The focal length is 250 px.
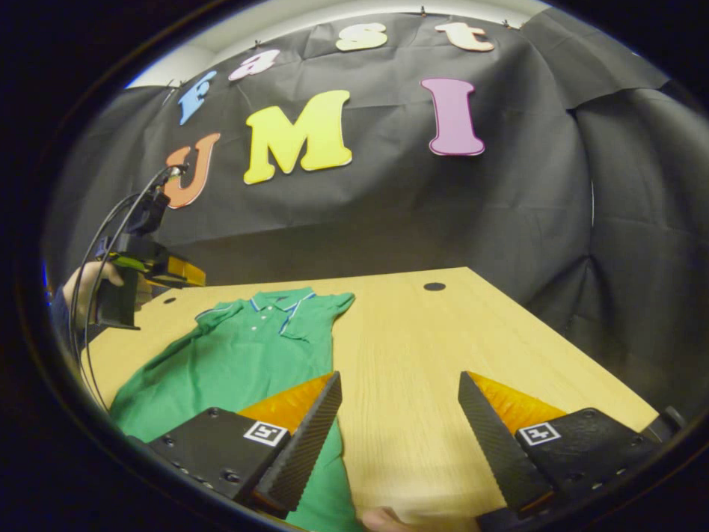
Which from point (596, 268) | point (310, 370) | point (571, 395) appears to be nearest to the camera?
point (571, 395)

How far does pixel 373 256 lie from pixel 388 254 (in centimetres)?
4.3

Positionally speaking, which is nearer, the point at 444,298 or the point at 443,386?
the point at 443,386

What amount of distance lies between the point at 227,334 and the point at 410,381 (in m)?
0.361

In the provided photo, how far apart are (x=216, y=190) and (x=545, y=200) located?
1.017m

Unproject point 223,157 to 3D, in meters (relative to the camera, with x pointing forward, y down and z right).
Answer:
(0.652, -0.413, -0.469)

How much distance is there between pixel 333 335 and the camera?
1.283 feet

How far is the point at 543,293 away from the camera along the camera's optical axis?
545 mm

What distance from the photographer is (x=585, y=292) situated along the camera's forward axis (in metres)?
0.481

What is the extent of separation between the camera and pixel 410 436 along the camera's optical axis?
0.564 feet

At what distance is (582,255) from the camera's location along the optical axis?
466 mm

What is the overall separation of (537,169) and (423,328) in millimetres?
603

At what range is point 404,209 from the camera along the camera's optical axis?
0.611 meters

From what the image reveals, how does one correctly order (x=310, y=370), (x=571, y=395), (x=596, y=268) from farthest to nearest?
(x=596, y=268)
(x=310, y=370)
(x=571, y=395)

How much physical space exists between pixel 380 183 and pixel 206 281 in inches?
27.39

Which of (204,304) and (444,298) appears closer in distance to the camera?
(444,298)

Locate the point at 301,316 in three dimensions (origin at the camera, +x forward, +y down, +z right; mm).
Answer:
(464, 112, -108)

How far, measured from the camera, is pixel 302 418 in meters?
0.087

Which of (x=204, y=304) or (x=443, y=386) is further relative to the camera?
(x=204, y=304)

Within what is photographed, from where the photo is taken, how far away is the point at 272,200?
650mm

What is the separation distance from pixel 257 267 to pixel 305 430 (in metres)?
0.704

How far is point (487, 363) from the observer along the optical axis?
25.5 cm

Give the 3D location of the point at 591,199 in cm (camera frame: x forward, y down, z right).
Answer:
(41.7, -24.1, 68.0)
